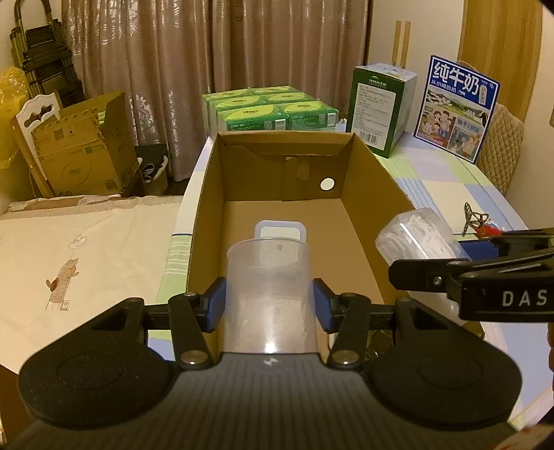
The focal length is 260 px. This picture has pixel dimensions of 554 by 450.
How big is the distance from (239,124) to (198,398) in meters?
0.482

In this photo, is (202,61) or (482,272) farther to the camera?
(202,61)

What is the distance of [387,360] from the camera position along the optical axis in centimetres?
5.3

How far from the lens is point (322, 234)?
0.390 metres

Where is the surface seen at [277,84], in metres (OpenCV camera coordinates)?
(0.039, -0.801, 1.390)

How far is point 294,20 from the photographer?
1.103 metres

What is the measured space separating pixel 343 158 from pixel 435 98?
0.494 meters

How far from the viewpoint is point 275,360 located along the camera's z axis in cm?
5.9

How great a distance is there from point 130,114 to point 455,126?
1.732m

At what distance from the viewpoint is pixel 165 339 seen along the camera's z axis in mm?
256

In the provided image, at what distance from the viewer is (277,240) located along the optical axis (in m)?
0.153

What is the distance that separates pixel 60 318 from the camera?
1.631 ft

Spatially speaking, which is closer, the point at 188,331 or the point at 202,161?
the point at 188,331

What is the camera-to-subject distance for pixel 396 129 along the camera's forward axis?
546 mm

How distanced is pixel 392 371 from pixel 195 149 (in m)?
1.751

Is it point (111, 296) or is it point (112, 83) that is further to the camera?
point (112, 83)

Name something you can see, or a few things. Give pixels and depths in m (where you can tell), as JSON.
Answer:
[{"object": "open cardboard box", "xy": [367, 173], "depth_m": 0.339}, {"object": "blue milk box", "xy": [457, 107], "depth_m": 0.558}, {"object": "clear plastic cup", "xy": [270, 294]}, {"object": "green carton", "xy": [379, 107], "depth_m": 0.521}, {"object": "floss case", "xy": [414, 239], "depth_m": 0.144}]

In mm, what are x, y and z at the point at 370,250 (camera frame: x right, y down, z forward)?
(139, 43, 343)
